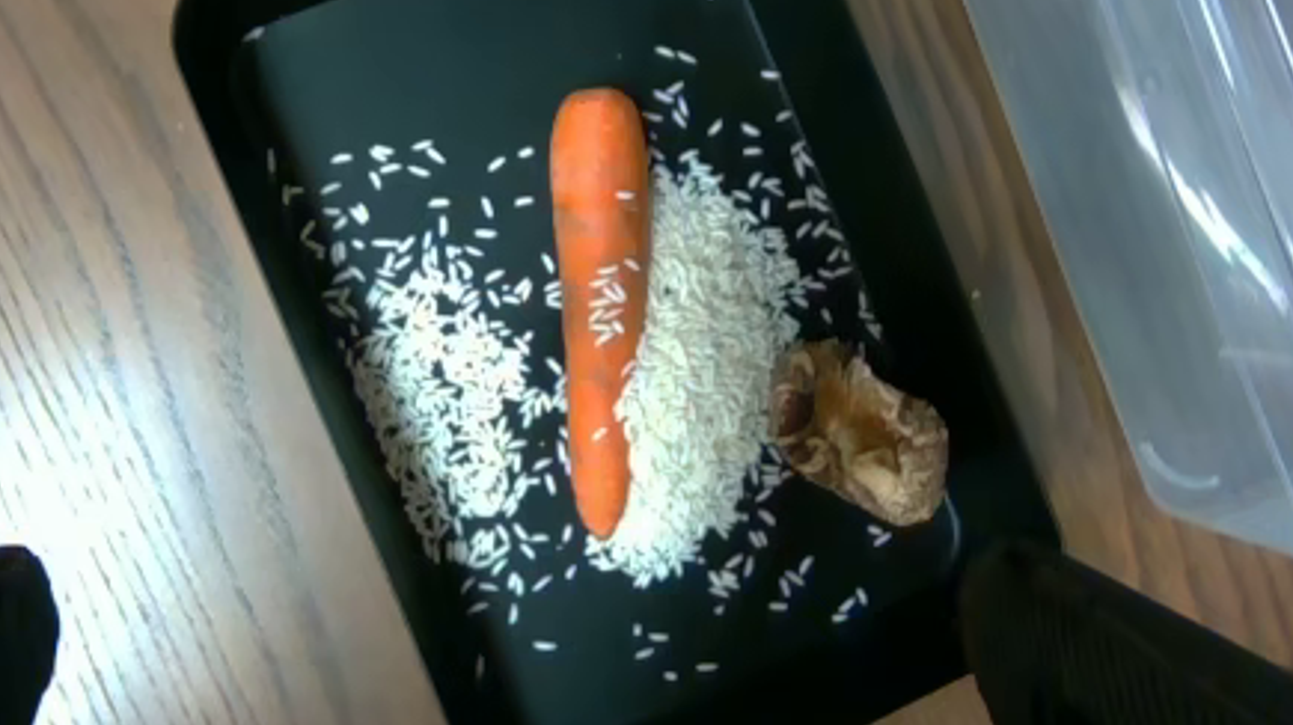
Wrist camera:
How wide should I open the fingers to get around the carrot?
1 in
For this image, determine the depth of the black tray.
12 in
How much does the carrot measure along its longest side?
5 in
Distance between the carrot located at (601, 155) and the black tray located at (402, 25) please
3 in
